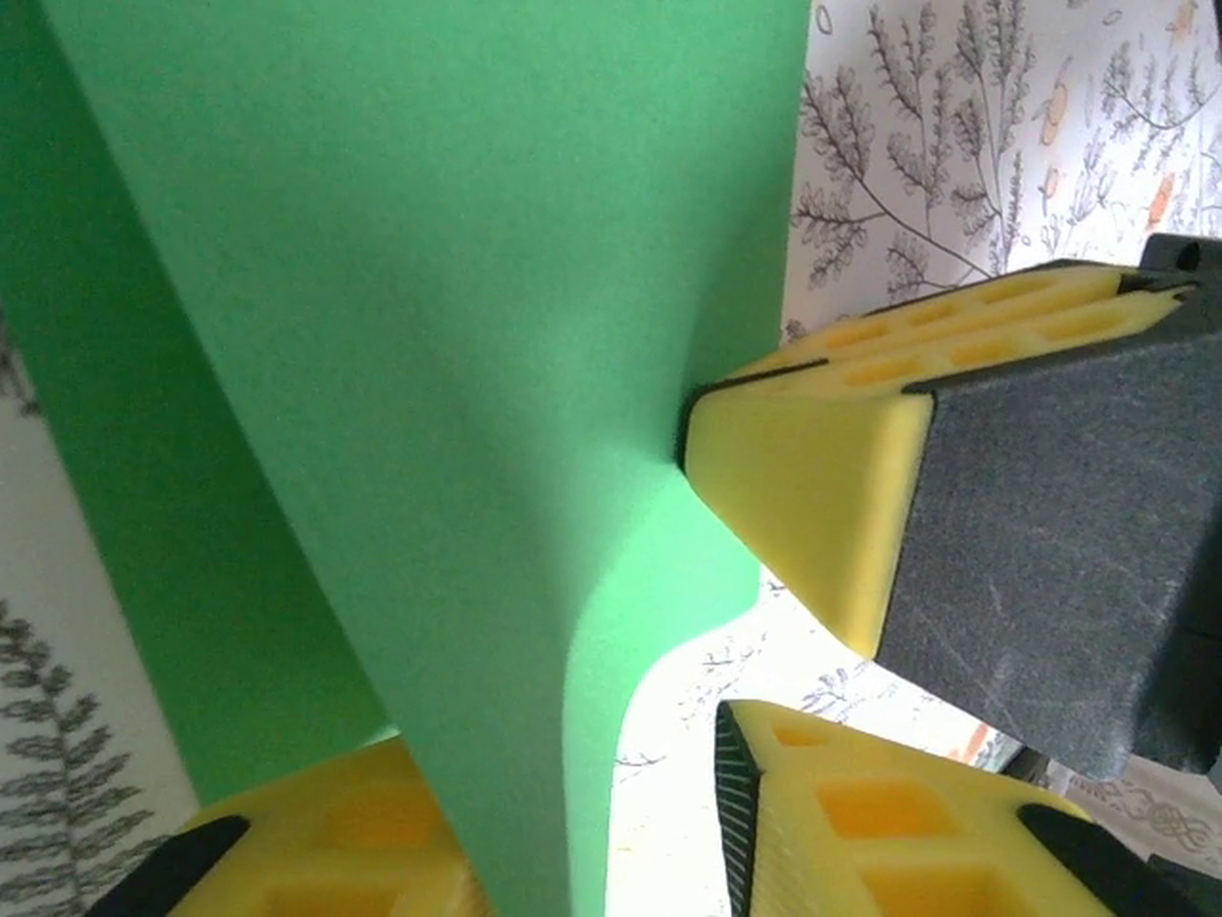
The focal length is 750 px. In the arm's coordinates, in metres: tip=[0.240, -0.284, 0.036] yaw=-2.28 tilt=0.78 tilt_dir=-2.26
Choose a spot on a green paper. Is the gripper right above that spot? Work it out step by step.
Green paper: pixel (264, 692)
Where the gripper would land: (529, 656)
Error right in the picture ≈ -0.034 m
Error up in the picture ≈ 0.015 m, ignoring height (the point only appears below the landing spot because of the viewpoint)
Picture right, in the arm's axes = (cos(yaw), sin(yaw)) = (cos(-2.28), sin(-2.28)) = (-0.651, -0.759)
Picture up, in the arm's axes = (-sin(yaw), cos(yaw)) = (0.759, -0.651)
Move = error right * picture right + error up * picture up = -0.034 * (-0.651, -0.759) + 0.015 * (0.759, -0.651) = (0.034, 0.016) m
Target = tip + move = (0.240, -0.284) + (0.034, 0.016) = (0.274, -0.268) m
Distance to move = sqrt(0.034^2 + 0.016^2) = 0.038 m
Lined up (within 0.02 m)? 0.038 >= 0.02, so no
